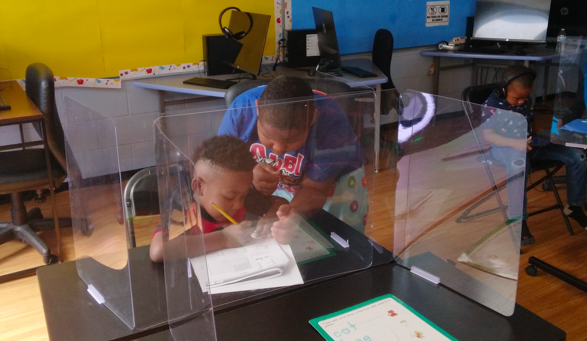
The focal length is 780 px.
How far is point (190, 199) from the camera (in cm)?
187.9
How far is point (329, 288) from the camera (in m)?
2.07
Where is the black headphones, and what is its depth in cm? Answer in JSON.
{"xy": [511, 78], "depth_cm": 325.3}
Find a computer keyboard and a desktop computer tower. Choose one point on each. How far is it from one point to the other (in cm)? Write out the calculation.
Computer keyboard: at (210, 82), depth ≈ 373.5 cm
Desktop computer tower: at (215, 55), depth ≈ 391.9 cm
Difference in the image plane ≈ 16.0 cm
Depth difference = 391.9 − 373.5 = 18.4 cm
Distance = √(difference in the image plane² + depth difference²) = √(16.0² + 18.4²) = 24.4 cm
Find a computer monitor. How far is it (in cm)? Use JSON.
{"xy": [249, 43], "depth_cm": 368.9}
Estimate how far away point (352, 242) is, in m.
2.15
